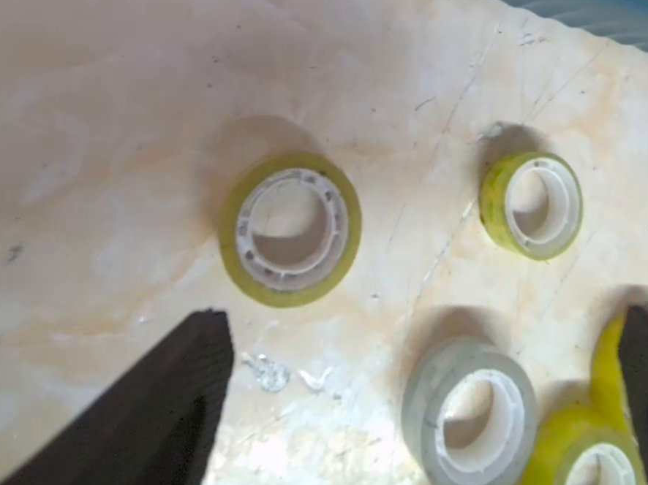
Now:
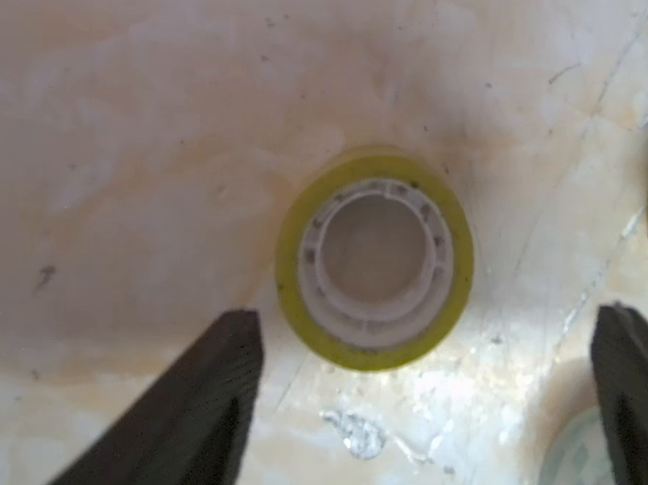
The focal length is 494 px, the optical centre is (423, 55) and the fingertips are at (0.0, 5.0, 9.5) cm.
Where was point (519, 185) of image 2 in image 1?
[393, 181]
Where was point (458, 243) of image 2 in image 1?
[352, 218]
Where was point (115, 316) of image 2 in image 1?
[73, 286]
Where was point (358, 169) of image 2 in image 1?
[281, 165]
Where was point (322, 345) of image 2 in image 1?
[251, 288]
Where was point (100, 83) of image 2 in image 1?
[74, 100]
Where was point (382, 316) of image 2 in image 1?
[294, 271]
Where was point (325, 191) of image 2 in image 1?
[255, 181]
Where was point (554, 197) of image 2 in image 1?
[416, 190]
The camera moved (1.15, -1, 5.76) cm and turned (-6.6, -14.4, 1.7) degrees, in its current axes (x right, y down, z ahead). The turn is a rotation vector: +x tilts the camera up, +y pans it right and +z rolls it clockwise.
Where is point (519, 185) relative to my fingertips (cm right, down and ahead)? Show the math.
In image 1: (393, 181)
Lens distortion: small
Without the rotation = (393, 181) rotated by (6.6, 14.4, -1.7) degrees = (521, 122)
Parallax in y = 122 − 185 = -63 px
Pixels from centre = 122 − 55 = 67 px
Depth = (focal length × move down − pixels from centre × move ahead) / parallax = (494 × (-1) − 67 × 5.76) / (-63) = (-494 − 385.92) / (-63) = -879.92 / (-63) = 14.0 cm
Right of the camera ≈ 2.7 cm
Down from the camera ≈ 3.4 cm
From the fingertips = (right, down, depth) − fingertips = (2.7, 3.4, 14.0) − (0.0, 5.0, 9.5) = (2.7, -1.6, 4.5) cm
Is that point where the fingertips would close? no
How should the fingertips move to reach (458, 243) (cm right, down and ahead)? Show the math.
In image 1: (352, 218)
Lens distortion: small
Without the rotation = (352, 218) rotated by (6.6, 14.4, -1.7) degrees = (481, 156)
Parallax in y = 156 − 243 = -87 px
Pixels from centre = 156 − 55 = 101 px
Depth = (focal length × move down − pixels from centre × move ahead) / parallax = (494 × (-1) − 101 × 5.76) / (-87) = (-494 − 581.76) / (-87) = -1075.76 / (-87) = 12.4 cm
Right of the camera ≈ 0.9 cm
Down from the camera ≈ 4.4 cm
From the fingertips = (right, down, depth) − fingertips = (0.9, 4.4, 12.4) − (0.0, 5.0, 9.5) = (0.9, -0.6, 2.9) cm
Is that point where the fingertips would close? no
